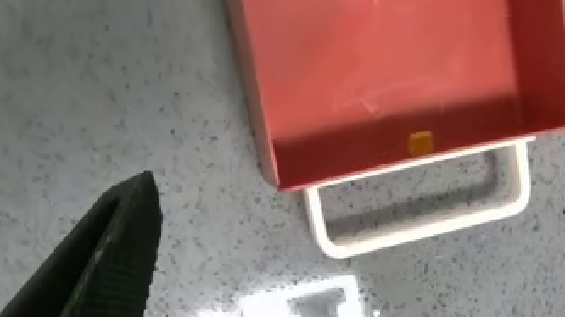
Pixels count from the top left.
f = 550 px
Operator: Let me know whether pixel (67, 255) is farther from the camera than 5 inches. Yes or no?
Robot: No
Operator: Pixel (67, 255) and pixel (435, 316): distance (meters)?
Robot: 0.336
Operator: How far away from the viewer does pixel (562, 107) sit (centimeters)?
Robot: 34.2
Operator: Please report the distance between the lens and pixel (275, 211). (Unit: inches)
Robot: 14.2
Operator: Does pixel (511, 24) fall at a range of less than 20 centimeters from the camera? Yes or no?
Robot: No
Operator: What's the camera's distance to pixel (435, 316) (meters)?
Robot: 0.379
